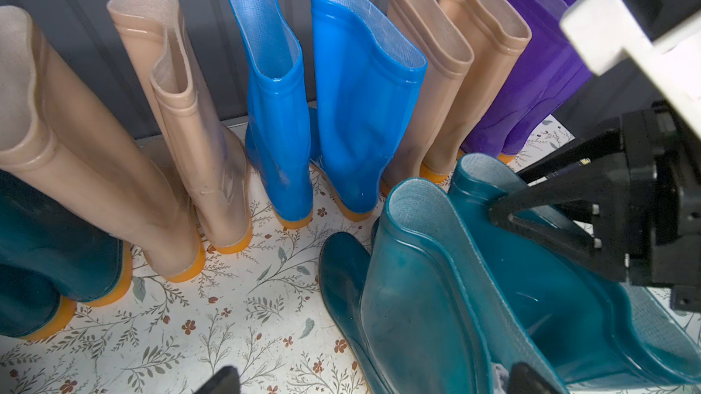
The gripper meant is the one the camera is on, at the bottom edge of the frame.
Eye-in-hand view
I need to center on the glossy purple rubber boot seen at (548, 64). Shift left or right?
Should be right.
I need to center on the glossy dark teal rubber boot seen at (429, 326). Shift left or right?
Should be right.
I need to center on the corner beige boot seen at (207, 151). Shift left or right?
Should be left.
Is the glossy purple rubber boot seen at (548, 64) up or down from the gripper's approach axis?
Shift up.
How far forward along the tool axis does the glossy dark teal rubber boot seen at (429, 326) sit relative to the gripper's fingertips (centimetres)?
Close to 7.2 cm.
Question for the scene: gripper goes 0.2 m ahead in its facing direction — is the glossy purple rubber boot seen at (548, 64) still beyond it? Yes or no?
Yes
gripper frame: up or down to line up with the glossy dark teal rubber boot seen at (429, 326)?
Shift down.
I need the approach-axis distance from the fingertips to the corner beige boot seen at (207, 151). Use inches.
Roughly 7.9 in ahead of the tips.
